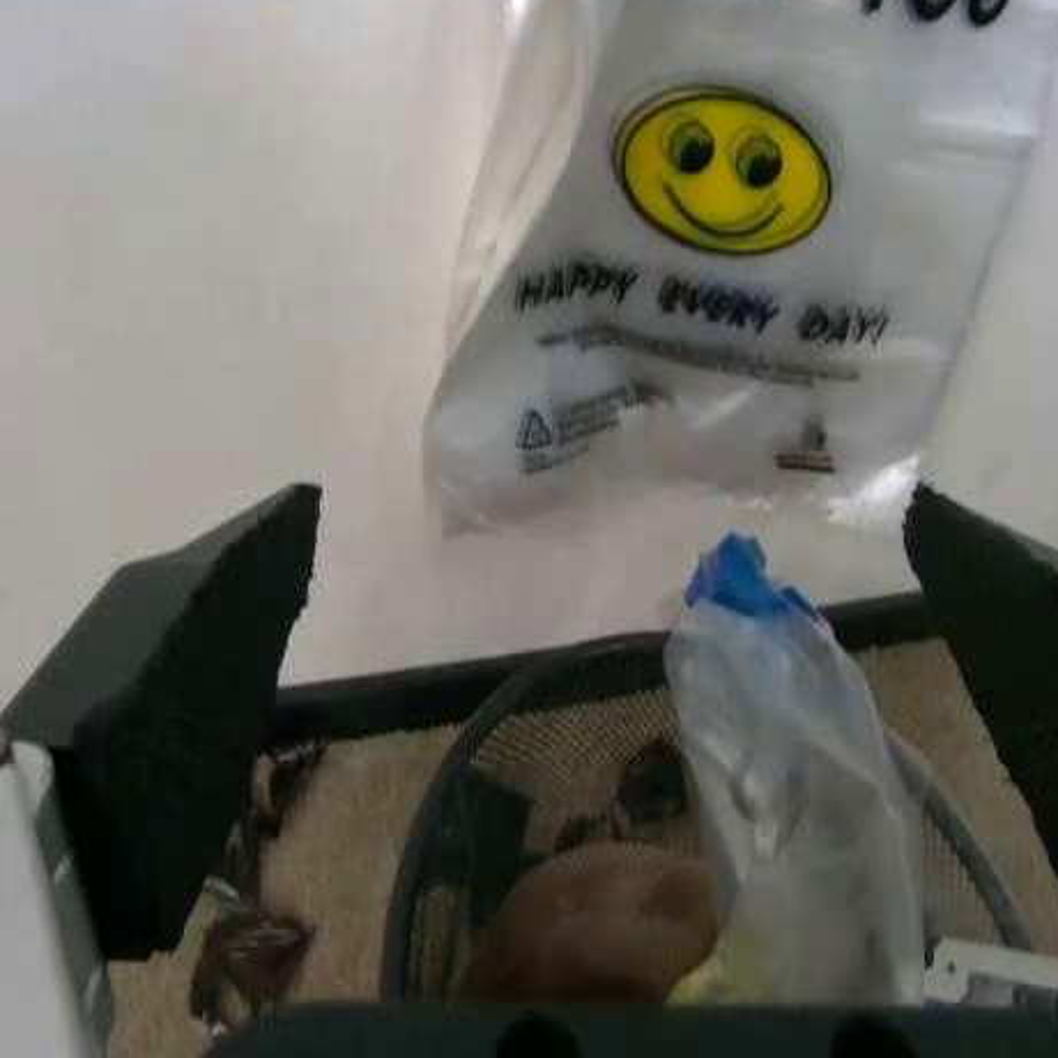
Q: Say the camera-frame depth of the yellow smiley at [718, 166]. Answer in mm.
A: 386
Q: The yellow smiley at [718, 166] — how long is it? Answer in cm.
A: 10.7
